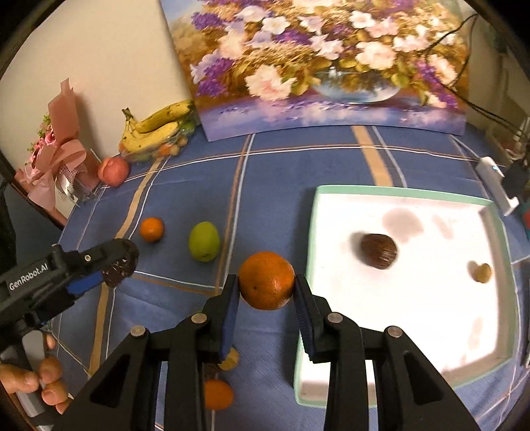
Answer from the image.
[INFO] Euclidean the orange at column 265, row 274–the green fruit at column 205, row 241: 13.9 centimetres
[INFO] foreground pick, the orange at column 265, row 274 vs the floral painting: the orange
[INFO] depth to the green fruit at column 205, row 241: 22.8 centimetres
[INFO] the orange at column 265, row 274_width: 3.1 centimetres
